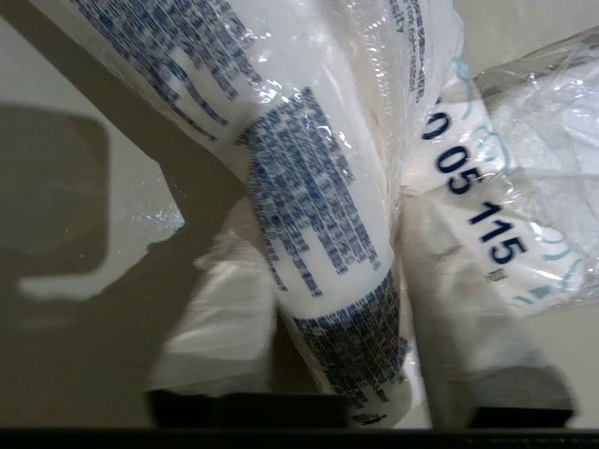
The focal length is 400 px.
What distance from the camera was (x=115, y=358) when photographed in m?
0.281

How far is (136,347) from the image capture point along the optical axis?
28.7cm

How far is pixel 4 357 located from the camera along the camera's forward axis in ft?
0.847

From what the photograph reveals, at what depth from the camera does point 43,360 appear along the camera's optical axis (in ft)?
0.875

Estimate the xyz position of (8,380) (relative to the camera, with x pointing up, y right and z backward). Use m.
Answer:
(-0.103, -0.192, -0.259)

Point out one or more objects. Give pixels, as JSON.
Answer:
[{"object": "packet", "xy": [326, 187]}]

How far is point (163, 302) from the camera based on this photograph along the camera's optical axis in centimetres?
28.3

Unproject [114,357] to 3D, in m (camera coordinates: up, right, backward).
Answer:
(-0.094, -0.131, -0.280)

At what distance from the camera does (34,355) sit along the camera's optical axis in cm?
26.5

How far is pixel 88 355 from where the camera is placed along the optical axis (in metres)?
0.275

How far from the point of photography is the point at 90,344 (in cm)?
27.6
